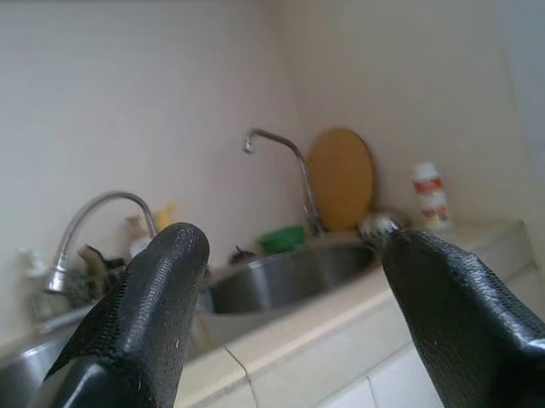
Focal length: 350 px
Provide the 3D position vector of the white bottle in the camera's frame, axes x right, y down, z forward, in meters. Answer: 0.294, -0.053, 0.667
